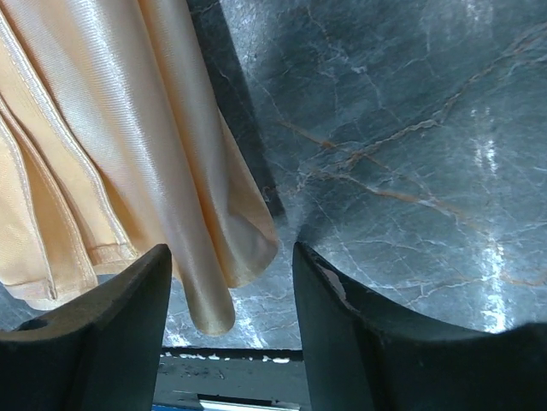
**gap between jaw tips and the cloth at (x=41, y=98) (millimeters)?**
94 mm.

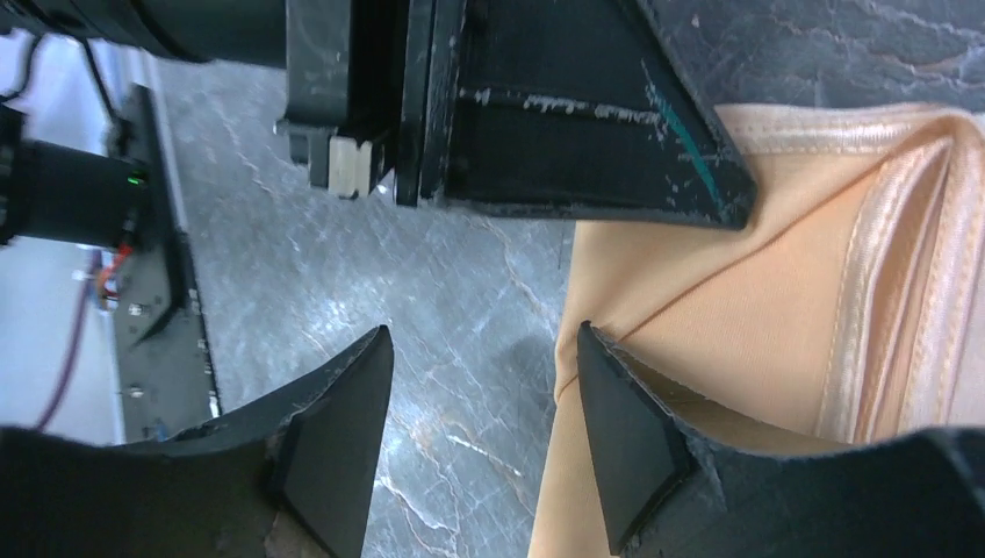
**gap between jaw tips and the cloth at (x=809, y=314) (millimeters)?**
85 mm.

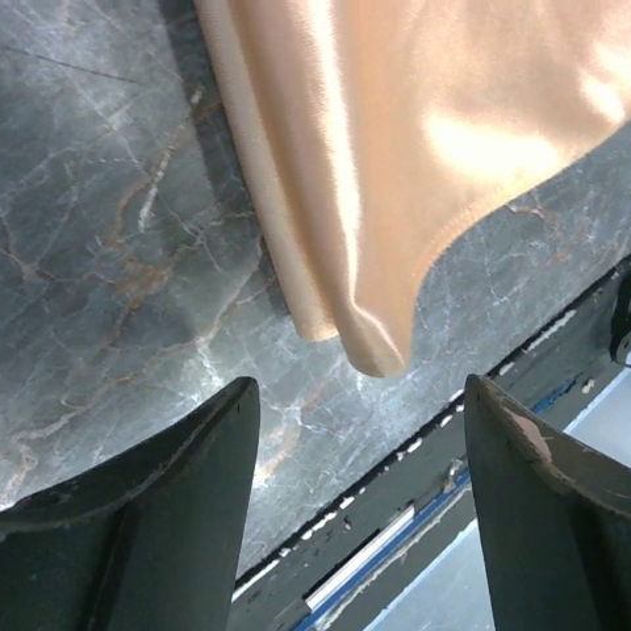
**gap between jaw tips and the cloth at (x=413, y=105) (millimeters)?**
82 mm.

